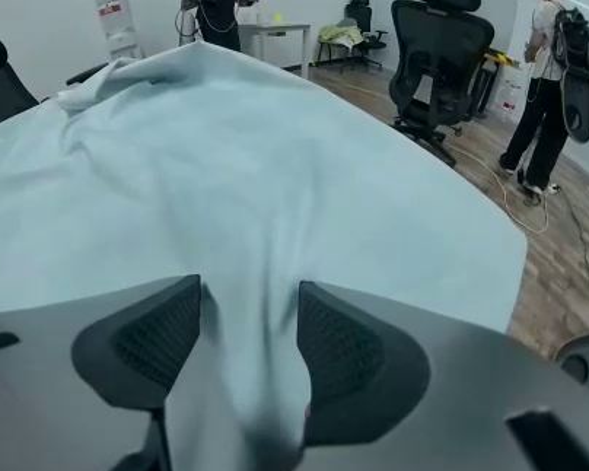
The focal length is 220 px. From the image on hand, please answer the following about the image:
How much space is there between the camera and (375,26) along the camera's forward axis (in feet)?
8.522

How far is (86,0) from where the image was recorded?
595mm

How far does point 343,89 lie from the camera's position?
85.89 inches

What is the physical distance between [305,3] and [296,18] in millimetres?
257

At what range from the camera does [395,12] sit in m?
0.724

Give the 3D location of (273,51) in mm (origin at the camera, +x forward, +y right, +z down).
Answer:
(2178, -187, -2323)

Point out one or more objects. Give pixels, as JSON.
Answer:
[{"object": "tablecloth", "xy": [226, 161]}]

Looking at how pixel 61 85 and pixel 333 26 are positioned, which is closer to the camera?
pixel 61 85

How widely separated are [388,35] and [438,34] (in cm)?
301.4

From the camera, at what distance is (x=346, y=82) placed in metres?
2.343

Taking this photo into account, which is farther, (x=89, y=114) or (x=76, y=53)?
(x=76, y=53)

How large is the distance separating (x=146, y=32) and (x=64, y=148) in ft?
7.274

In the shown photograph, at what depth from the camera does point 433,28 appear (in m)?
0.683

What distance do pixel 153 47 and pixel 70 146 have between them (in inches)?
87.66

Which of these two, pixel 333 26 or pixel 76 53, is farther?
pixel 333 26

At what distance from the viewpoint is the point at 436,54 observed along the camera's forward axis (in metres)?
0.802

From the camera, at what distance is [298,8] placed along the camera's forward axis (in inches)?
74.34

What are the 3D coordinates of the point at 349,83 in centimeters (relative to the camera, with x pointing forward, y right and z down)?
(232.6, 76.2, -182.9)
